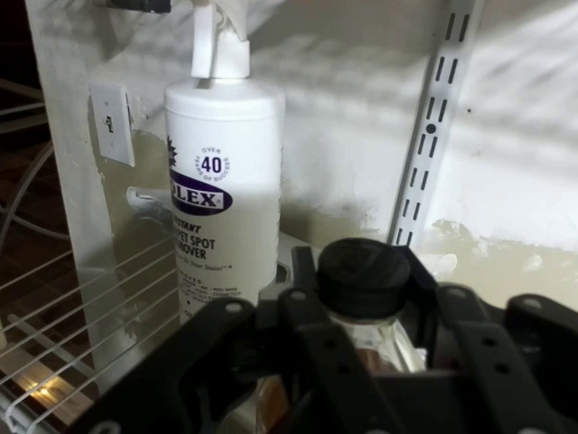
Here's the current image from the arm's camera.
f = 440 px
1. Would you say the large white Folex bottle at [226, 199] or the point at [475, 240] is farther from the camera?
point at [475, 240]
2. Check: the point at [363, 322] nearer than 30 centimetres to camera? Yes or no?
yes
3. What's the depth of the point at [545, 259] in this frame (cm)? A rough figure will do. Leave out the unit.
40
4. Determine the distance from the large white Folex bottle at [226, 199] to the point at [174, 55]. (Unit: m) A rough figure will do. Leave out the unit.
0.30
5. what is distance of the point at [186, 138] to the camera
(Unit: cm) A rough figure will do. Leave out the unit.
27
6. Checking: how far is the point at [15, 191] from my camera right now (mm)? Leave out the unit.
1873
